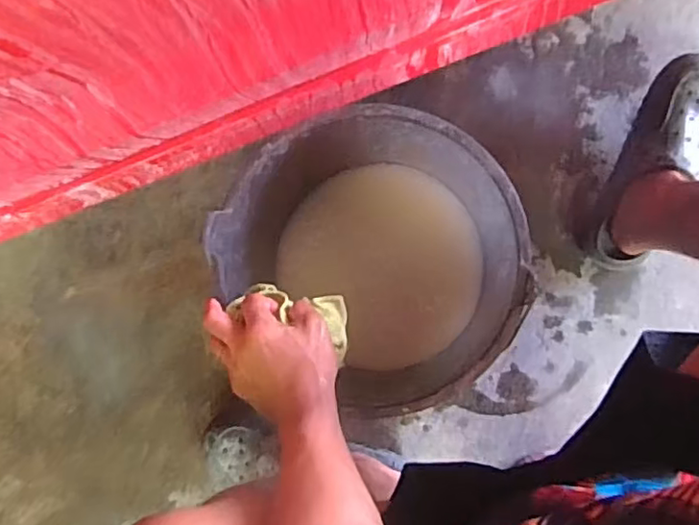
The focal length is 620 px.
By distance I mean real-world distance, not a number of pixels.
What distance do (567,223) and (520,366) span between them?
0.212 metres

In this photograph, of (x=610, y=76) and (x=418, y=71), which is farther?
(x=610, y=76)

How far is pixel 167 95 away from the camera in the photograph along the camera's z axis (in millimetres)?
539

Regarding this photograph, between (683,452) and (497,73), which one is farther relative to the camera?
(497,73)

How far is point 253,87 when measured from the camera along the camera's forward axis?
22.27 inches

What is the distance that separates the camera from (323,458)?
19.45 inches

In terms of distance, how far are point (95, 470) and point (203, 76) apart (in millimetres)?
632

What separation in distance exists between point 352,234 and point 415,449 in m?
0.316

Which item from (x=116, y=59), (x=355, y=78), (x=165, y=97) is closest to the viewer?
(x=116, y=59)

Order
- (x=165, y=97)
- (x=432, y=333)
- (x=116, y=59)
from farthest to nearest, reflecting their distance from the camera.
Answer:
(x=432, y=333) → (x=165, y=97) → (x=116, y=59)

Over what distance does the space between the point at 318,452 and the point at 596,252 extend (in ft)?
1.789

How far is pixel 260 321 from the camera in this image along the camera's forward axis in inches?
22.24

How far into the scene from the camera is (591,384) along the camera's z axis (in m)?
0.841

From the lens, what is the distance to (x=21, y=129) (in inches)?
20.35

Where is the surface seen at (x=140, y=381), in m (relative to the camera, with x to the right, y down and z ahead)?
(-0.300, 0.171, 0.902)

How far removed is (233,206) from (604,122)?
0.558 meters

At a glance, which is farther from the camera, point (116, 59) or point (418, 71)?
point (418, 71)

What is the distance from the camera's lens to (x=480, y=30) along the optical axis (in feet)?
2.117

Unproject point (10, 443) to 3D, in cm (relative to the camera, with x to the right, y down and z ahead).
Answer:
(-49.6, 26.5, 92.4)

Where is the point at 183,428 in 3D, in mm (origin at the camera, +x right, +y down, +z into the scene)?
(-240, 241, 906)

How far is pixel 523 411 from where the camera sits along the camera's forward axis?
2.806 feet

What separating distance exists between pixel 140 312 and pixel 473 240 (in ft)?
1.608

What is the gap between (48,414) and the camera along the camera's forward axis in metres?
0.901
